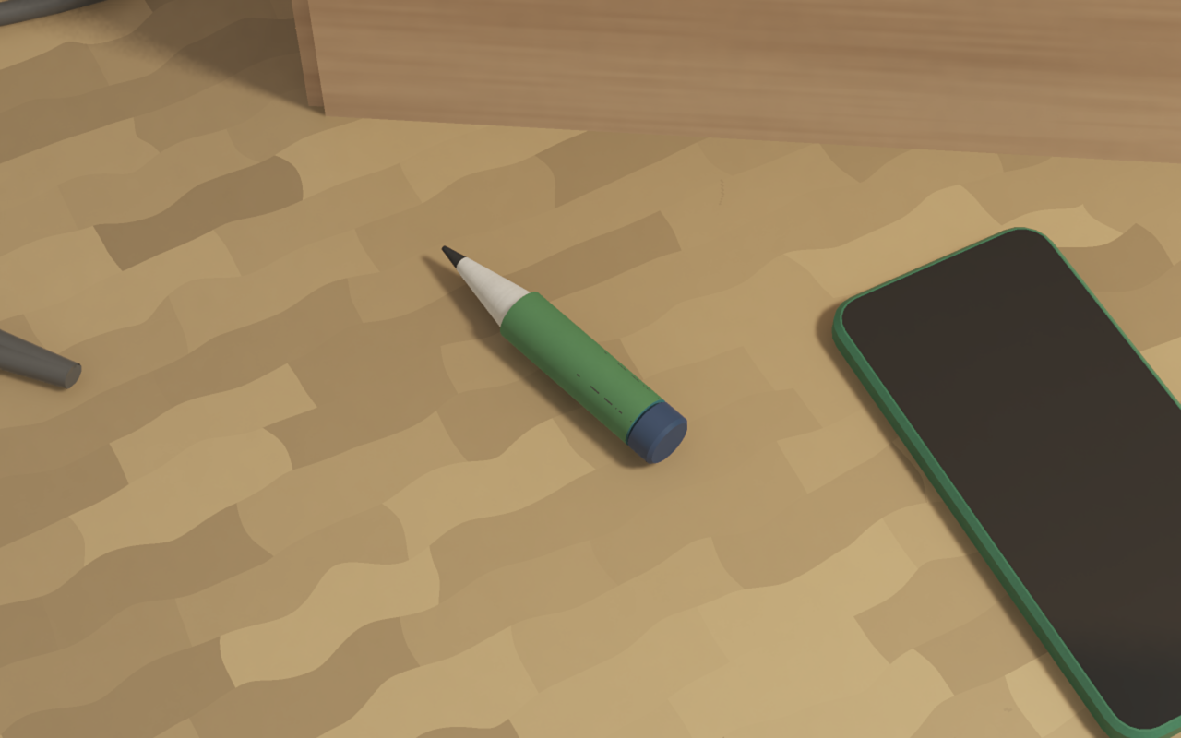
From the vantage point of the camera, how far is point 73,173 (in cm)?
59.0

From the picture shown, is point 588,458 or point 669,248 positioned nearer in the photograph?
point 588,458

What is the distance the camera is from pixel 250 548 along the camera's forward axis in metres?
0.525

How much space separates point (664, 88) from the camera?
0.582 m

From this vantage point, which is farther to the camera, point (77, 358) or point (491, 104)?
point (491, 104)

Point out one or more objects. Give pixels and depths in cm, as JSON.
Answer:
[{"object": "marker", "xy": [577, 363], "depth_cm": 53.9}]

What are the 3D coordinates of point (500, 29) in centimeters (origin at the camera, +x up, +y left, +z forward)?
(9.2, 2.4, 56.5)

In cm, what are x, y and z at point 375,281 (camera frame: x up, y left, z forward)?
(2.4, 5.9, 57.0)

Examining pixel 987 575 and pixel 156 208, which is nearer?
pixel 987 575

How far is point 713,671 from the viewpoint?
1.667 ft

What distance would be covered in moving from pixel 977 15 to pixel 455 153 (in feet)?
0.496

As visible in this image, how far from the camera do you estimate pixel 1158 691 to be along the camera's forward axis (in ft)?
1.631

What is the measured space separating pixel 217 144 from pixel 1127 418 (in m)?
0.264

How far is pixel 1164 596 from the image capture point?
511 mm

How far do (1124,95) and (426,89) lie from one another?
193 mm

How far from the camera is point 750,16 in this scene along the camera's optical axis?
555 millimetres

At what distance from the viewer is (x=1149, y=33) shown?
551 mm

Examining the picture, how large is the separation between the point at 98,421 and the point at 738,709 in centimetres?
18.3
